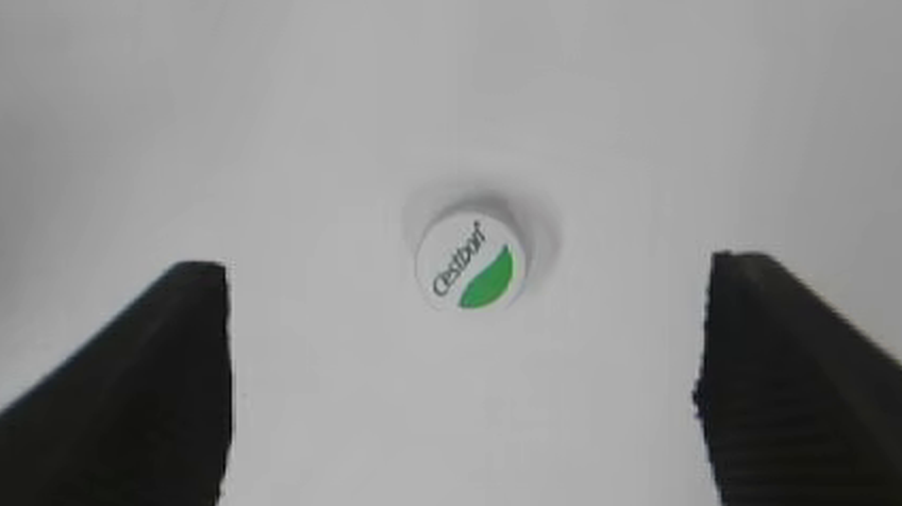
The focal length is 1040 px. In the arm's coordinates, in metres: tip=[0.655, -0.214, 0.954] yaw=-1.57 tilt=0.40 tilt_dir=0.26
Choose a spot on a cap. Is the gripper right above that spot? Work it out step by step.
Cap: at (471, 258)
Where the gripper would land: (525, 175)
Error right in the picture ~ -0.016 m
Error up in the picture ~ -0.024 m
Picture right, in the arm's axes = (cos(yaw), sin(yaw)) = (cos(-1.57), sin(-1.57)) = (0.001, -1.000)
Picture up, in the arm's axes = (-sin(yaw), cos(yaw)) = (1.000, 0.001)
Move = error right * picture right + error up * picture up = -0.016 * (0.001, -1.000) + (-0.024) * (1.000, 0.001) = (-0.024, 0.016) m
Target = tip + move = (0.655, -0.214) + (-0.024, 0.016) = (0.631, -0.198) m
Distance to move = sqrt((-0.024)**2 + 0.016**2) = 0.029 m
Lined up (within 0.02 m)? 0.029 >= 0.02, so no
